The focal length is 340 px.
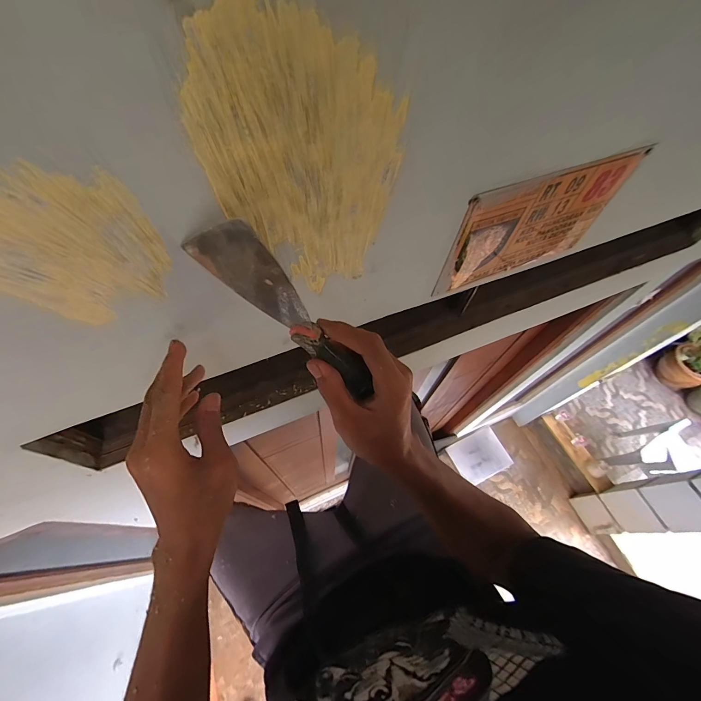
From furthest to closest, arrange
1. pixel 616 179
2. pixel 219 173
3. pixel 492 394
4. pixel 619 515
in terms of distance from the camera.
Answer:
1. pixel 619 515
2. pixel 492 394
3. pixel 616 179
4. pixel 219 173

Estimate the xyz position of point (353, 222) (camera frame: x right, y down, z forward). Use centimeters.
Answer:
(0.2, -10.9, 29.1)

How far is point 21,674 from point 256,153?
167.4cm

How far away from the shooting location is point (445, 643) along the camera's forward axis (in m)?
0.335

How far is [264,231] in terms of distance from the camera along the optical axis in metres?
0.261

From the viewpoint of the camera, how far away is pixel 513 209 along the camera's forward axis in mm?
372

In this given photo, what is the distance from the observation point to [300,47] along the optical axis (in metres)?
0.174

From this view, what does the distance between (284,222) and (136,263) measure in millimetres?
110

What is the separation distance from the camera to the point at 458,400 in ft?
6.045

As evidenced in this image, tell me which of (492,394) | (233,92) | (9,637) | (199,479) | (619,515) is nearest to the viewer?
(233,92)

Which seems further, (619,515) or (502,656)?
(619,515)

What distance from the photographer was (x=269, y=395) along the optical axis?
1.851 feet

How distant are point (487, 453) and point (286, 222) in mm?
2510

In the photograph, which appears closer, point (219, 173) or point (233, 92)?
point (233, 92)

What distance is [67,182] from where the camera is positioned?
18.2 centimetres

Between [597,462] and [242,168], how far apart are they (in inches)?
110.36

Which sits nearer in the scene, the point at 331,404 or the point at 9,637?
the point at 331,404

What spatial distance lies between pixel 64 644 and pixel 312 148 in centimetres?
173.9

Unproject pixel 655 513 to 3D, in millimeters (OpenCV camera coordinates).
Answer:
(1694, 905, 1898)

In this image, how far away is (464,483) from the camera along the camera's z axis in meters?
0.381

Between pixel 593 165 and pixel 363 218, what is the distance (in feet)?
0.888

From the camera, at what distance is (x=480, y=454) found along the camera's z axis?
241.8cm

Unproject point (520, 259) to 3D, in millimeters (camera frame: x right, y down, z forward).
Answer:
(239, -128, 480)
